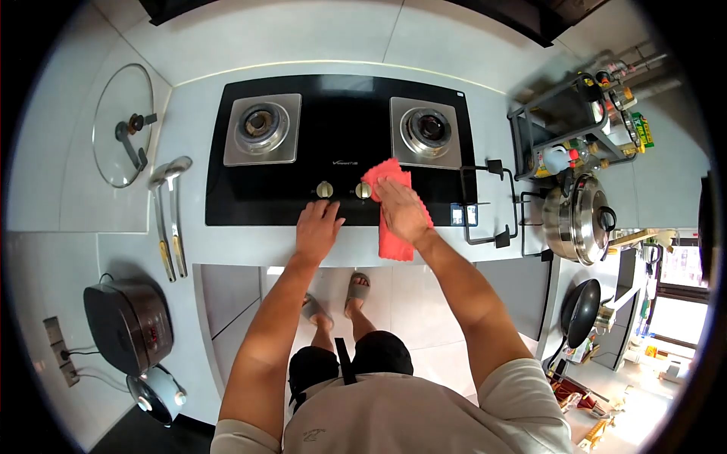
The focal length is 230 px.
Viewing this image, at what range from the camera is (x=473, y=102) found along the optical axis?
1.975 feet

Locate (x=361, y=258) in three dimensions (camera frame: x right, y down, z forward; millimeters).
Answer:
(-4, 155, 1235)

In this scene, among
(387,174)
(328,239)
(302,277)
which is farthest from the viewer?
(387,174)

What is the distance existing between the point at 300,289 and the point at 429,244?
278 millimetres

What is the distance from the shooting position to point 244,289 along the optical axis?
3.640 ft

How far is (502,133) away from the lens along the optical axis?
620 mm

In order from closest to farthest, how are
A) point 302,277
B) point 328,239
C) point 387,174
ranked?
point 302,277, point 328,239, point 387,174

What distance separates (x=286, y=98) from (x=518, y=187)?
0.747 metres

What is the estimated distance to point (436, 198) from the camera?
1.924 ft

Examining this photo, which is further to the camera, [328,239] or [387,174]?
[387,174]

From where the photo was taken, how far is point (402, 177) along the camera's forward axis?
569mm

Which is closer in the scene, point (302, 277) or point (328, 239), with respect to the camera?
point (302, 277)

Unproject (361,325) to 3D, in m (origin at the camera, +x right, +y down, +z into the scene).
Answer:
(-0.001, 0.479, 1.087)

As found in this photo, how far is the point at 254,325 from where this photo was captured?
303 millimetres

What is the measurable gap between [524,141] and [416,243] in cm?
53.4

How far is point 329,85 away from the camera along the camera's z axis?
71.4cm

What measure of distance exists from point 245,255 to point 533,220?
2.947ft

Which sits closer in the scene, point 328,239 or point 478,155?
point 328,239

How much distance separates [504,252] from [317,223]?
1.839ft

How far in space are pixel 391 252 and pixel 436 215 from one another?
0.156 meters

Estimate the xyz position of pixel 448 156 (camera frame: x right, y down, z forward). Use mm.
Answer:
(241, -204, 598)

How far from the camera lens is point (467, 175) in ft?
1.937

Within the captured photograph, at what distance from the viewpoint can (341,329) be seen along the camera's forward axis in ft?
3.762
